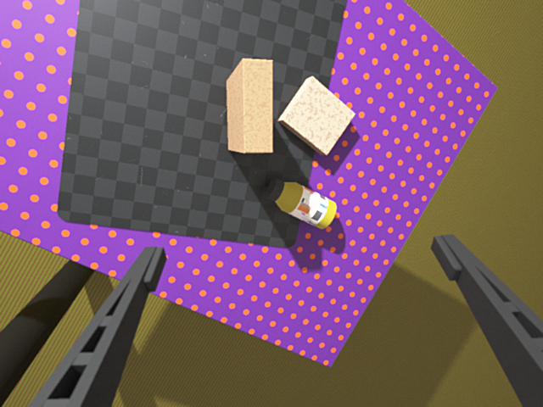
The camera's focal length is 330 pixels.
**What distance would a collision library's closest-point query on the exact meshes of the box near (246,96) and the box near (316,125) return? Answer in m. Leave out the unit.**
0.041

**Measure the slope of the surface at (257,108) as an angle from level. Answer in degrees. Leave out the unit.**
0

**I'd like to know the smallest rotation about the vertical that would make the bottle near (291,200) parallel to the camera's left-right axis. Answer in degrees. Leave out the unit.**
27

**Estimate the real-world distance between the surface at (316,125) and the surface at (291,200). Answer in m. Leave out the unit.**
0.111

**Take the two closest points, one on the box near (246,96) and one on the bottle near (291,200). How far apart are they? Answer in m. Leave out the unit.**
0.050

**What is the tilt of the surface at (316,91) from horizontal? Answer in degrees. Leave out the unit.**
0

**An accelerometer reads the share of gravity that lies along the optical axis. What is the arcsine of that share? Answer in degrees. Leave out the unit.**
72

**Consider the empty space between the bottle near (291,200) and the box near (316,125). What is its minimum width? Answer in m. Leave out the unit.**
0.054

